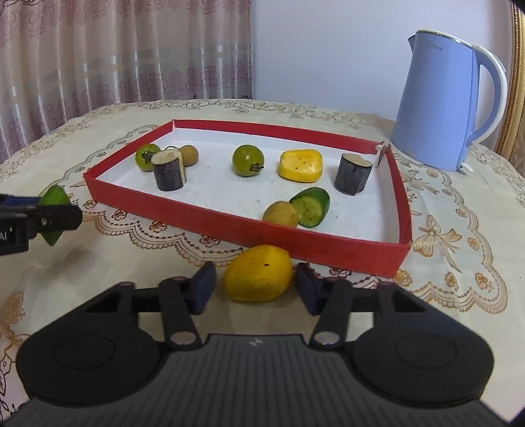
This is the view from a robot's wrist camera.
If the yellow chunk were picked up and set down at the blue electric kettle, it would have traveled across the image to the right.
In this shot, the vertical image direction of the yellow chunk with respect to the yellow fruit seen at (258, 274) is up.
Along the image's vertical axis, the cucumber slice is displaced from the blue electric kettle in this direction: down.
